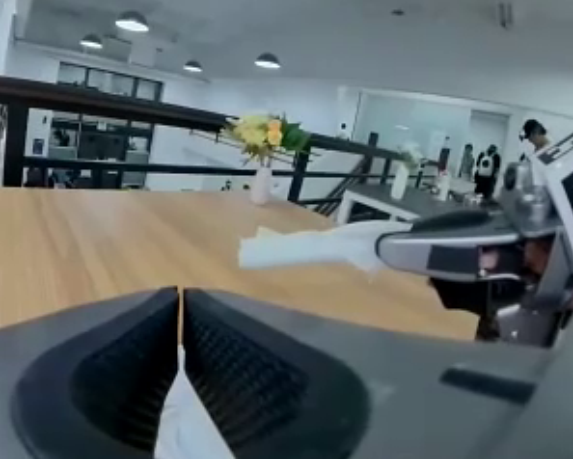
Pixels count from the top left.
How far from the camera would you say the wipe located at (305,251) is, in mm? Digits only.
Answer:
246
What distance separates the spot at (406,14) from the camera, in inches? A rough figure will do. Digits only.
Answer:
172
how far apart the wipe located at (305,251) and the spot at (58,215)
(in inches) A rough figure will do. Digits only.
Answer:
20
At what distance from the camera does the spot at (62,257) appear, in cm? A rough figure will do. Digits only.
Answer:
36
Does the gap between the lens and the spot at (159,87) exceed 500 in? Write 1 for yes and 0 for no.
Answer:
0
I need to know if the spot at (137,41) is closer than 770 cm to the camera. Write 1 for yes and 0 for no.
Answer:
1
